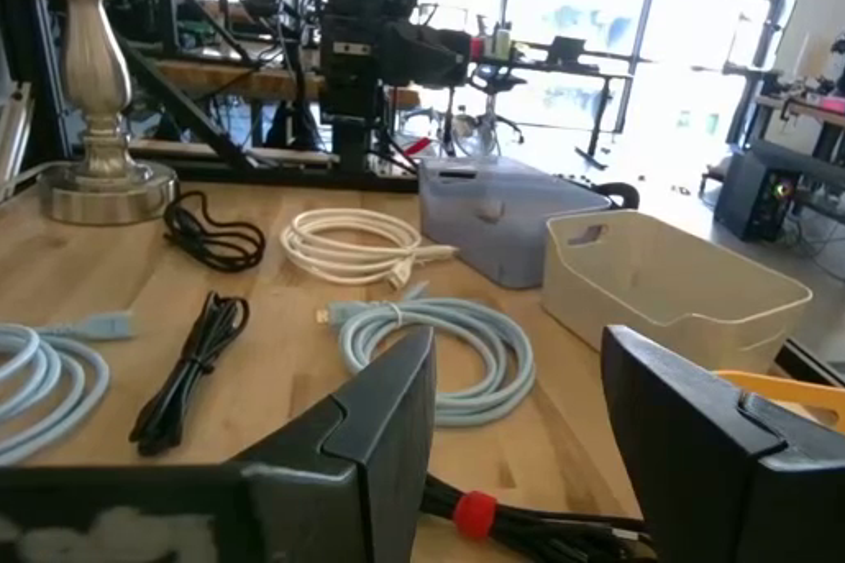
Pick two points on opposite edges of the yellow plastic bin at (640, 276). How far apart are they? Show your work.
Physical size ~ 20.1 cm
Edges: (545, 268), (801, 313)
Size in pixels = sqrt((801 - 545)**2 + (313 - 268)**2) = 260 px
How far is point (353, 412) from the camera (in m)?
0.070
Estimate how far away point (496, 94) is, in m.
4.521
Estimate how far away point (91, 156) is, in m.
0.547
